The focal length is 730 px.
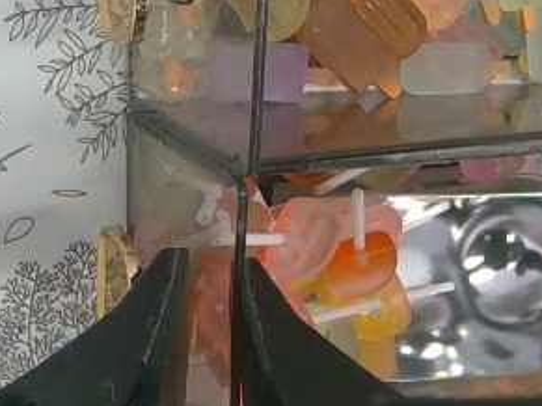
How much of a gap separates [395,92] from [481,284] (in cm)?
5.8

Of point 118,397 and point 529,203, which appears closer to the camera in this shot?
point 118,397

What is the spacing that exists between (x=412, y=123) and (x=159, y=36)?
6.9cm

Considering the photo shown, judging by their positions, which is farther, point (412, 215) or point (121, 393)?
point (412, 215)

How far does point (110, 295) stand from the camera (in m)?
0.185

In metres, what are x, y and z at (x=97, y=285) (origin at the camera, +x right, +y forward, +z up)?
(-0.045, 0.189, -0.022)

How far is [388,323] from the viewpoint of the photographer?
20.5 centimetres

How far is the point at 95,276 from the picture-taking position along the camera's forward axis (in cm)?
18.8

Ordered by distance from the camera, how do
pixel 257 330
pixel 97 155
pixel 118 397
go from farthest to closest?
pixel 97 155
pixel 257 330
pixel 118 397

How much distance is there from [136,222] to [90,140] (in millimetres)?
23

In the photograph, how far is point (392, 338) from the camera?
0.207 meters

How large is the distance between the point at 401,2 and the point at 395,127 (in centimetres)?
3.5

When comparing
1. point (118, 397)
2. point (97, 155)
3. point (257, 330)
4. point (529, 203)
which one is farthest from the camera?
point (529, 203)

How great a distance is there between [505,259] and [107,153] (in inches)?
4.43

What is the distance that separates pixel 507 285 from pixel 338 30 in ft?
0.280

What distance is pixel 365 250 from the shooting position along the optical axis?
195 millimetres

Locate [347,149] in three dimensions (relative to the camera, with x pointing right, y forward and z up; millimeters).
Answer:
(17, 166, 12)

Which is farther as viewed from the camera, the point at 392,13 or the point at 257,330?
the point at 392,13

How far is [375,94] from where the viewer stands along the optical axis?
20.5 centimetres

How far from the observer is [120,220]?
18.7 centimetres

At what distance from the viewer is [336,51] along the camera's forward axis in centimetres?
19.2

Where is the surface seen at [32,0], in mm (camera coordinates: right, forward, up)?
(-54, 160, 46)

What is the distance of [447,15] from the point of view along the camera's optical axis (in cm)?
20.4
